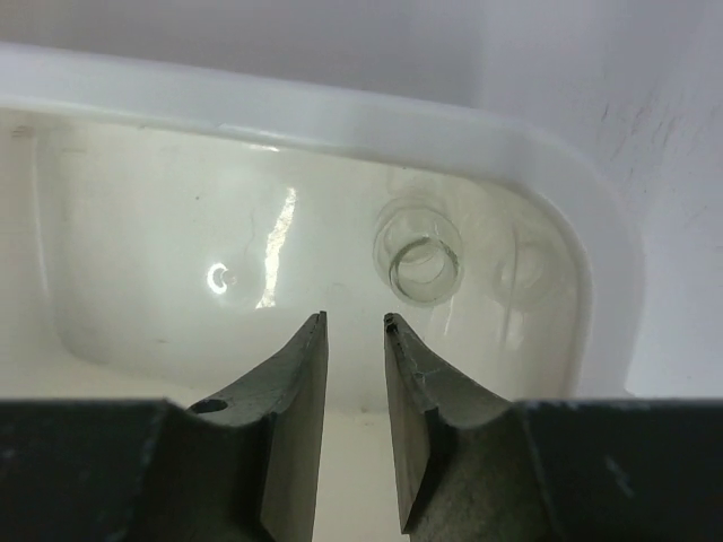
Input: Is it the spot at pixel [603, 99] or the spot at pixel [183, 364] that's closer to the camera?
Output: the spot at pixel [603, 99]
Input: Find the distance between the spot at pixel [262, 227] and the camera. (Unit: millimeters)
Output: 287 millimeters
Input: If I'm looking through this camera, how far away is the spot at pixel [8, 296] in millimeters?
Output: 304 millimeters
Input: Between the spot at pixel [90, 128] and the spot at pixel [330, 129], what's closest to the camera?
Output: the spot at pixel [330, 129]
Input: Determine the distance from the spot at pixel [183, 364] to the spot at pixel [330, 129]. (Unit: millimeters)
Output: 282 millimeters
